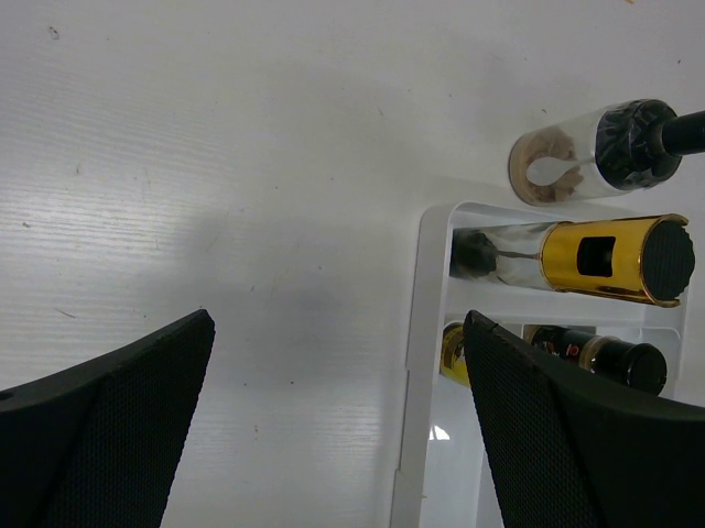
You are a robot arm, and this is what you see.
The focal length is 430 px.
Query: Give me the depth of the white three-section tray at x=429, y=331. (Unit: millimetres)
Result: 319 mm
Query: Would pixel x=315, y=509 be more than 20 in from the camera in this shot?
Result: nope
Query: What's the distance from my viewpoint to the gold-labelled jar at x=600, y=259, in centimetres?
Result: 20.8 cm
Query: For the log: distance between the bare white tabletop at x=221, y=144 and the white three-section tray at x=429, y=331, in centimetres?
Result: 19.6 cm
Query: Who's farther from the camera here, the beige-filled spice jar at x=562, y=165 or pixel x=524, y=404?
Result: the beige-filled spice jar at x=562, y=165
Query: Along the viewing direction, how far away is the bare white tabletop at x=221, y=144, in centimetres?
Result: 29.0 cm
